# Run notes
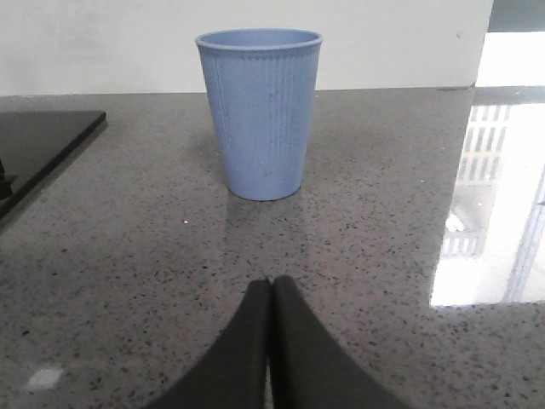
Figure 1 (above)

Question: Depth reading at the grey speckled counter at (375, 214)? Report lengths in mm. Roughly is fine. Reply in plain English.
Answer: The camera is 281 mm from the grey speckled counter at (375, 214).

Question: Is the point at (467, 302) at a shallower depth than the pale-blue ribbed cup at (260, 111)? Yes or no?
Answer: yes

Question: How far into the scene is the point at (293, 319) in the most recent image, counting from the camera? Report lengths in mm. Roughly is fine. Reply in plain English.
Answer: Estimated at 89 mm.

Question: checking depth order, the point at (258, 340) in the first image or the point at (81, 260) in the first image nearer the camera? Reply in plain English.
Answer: Looks like the point at (258, 340) in the first image.

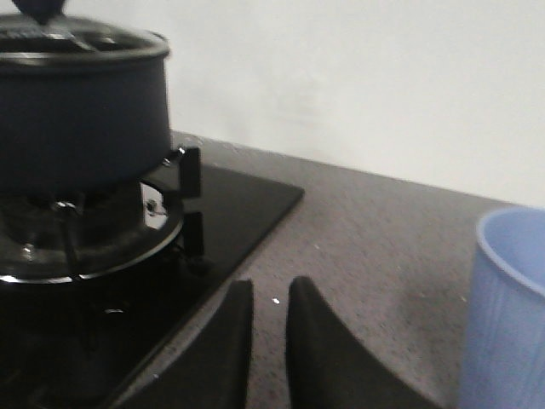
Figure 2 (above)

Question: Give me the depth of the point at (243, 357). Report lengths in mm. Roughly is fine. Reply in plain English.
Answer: Its depth is about 82 mm.

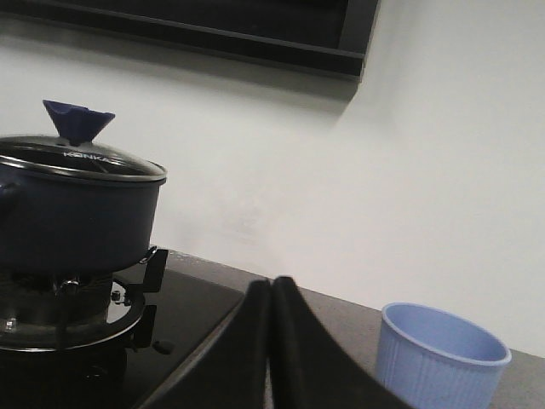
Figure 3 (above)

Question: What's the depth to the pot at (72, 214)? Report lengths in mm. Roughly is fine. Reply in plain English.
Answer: The pot at (72, 214) sits about 325 mm away.

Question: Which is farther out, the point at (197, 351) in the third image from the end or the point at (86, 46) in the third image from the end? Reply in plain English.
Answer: The point at (86, 46) in the third image from the end is deeper.

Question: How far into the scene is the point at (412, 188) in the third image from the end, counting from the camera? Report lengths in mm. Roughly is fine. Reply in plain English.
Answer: About 315 mm.

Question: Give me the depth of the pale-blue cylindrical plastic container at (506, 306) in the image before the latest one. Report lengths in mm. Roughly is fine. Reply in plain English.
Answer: Maybe 166 mm.

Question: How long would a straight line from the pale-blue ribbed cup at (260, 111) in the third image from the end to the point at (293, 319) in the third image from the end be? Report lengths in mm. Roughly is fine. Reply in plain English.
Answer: Roughly 184 mm in a straight line.

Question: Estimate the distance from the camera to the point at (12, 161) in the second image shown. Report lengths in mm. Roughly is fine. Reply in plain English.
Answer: 259 mm from the camera.

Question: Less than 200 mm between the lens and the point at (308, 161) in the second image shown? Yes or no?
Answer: no

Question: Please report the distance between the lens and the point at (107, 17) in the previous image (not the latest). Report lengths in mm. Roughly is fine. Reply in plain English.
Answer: Close to 569 mm.

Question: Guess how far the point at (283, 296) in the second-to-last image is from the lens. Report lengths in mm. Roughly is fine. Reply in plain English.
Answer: That's 301 mm.

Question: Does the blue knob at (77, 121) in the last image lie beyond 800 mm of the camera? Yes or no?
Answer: no

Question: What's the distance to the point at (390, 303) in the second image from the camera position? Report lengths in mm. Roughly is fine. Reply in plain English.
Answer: It's roughly 302 mm from the lens.

